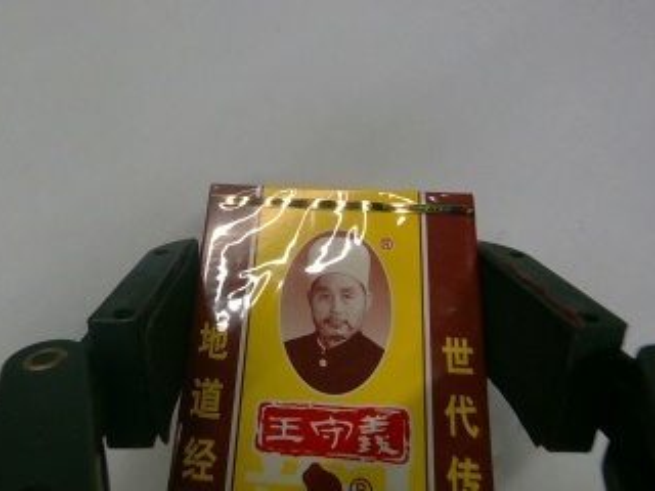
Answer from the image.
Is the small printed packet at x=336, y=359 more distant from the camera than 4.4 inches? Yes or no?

no

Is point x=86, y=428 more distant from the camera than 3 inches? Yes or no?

no

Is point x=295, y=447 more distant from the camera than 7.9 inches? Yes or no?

no

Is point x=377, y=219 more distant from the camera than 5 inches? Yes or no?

no

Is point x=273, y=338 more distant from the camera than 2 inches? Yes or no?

yes

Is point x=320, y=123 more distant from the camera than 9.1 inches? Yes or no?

no

